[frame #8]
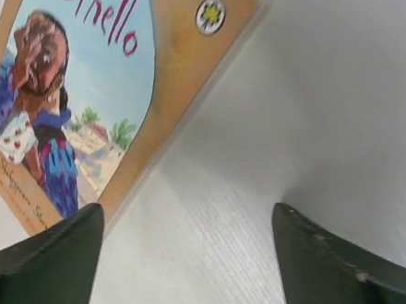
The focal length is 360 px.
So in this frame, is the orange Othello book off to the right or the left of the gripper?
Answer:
left
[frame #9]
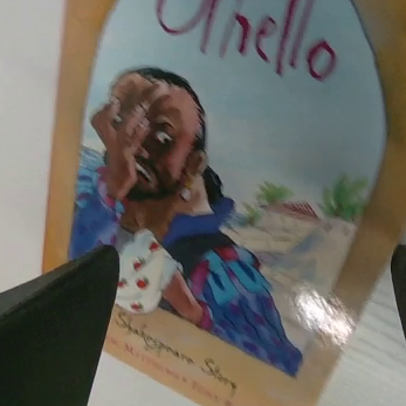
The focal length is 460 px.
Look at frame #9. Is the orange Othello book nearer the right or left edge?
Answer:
right
